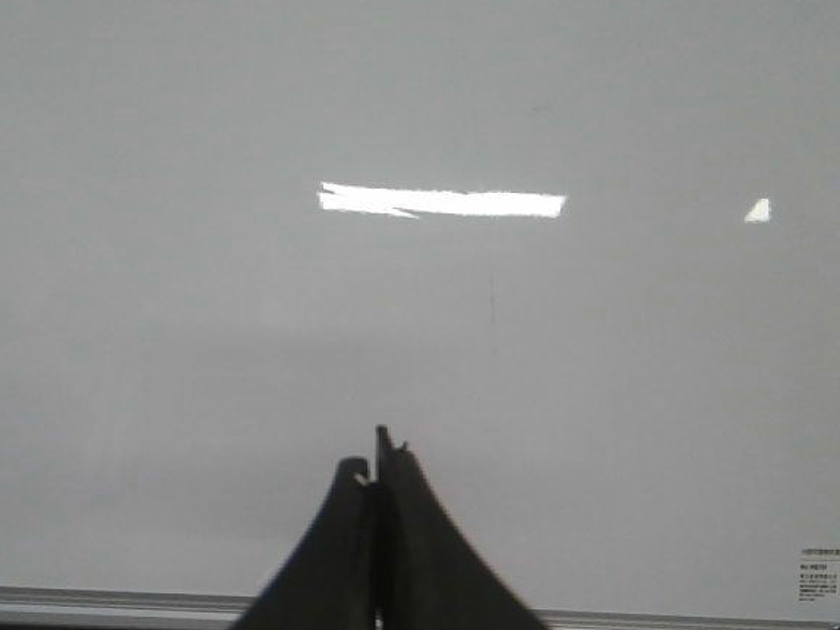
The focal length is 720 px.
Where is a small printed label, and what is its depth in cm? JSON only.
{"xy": [817, 579], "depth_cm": 37.8}
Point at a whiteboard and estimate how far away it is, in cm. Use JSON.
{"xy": [195, 344], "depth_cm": 36.8}
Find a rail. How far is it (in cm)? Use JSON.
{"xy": [50, 602], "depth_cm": 36.9}
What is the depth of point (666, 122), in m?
0.358
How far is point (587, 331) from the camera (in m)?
0.365
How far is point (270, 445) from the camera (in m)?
0.371
